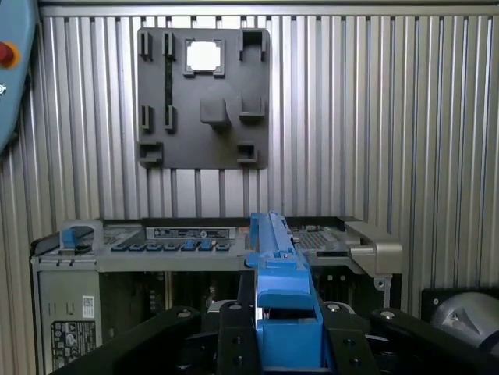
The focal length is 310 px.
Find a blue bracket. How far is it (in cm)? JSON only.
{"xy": [290, 343], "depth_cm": 10.4}
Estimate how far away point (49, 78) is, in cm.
48.5
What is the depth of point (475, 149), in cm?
51.2
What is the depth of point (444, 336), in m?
0.099
